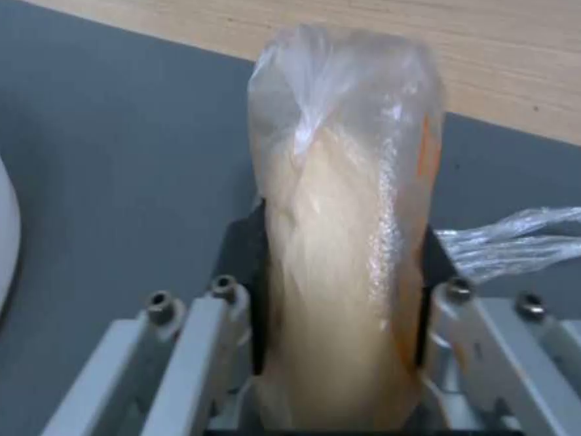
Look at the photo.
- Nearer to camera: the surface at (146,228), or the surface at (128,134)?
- Looks like the surface at (146,228).
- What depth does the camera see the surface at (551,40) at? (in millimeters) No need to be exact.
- Maybe 242 millimetres.
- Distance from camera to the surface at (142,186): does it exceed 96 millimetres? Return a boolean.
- True
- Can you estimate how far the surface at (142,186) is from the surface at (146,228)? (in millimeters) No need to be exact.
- Somewhere around 23 millimetres.
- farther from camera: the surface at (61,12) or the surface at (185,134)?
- I think the surface at (61,12).
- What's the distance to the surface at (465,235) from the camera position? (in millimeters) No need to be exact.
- Maybe 140 millimetres.
